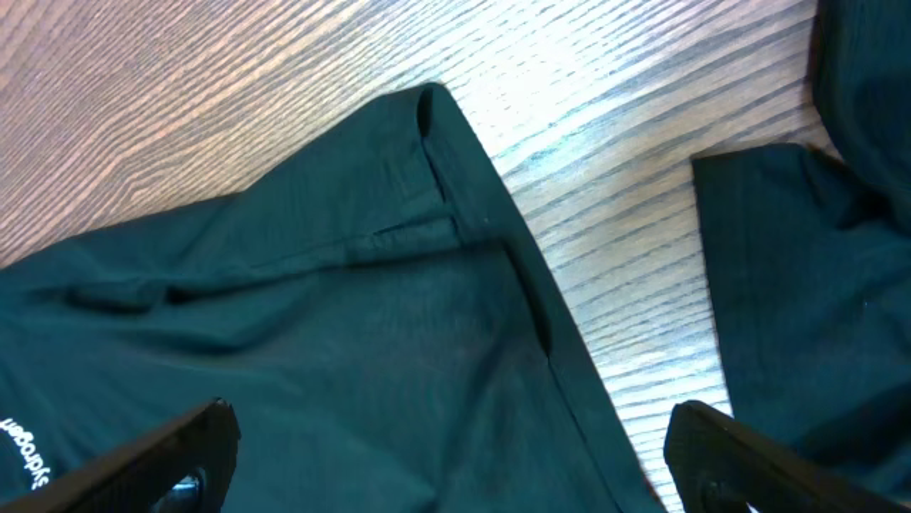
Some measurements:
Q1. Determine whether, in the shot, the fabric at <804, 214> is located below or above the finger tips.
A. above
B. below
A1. A

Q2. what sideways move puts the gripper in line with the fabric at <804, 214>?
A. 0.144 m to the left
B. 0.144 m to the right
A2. B

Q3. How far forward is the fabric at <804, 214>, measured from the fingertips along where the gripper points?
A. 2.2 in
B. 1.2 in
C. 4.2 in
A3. C

